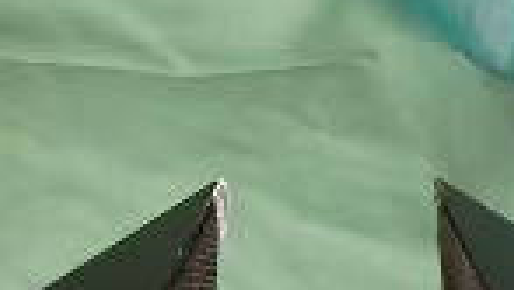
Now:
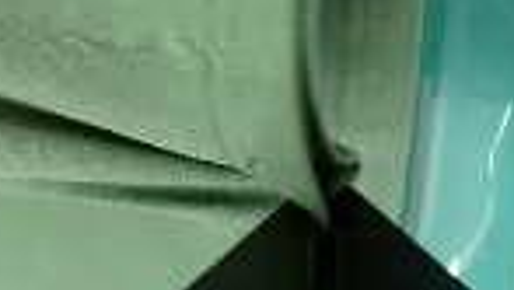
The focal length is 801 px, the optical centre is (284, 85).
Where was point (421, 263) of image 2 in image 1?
on the gripper
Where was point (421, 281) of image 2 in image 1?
on the gripper
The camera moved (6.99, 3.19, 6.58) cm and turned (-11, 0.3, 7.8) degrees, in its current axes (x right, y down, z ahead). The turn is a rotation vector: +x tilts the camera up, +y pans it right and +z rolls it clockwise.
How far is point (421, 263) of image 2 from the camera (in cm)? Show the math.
Match in image 1: it moves with the camera, so can't triangulate
Depth by eye ~ 12.6 cm
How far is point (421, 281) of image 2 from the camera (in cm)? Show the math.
Match in image 1: it moves with the camera, so can't triangulate
Depth by eye ~ 11.9 cm
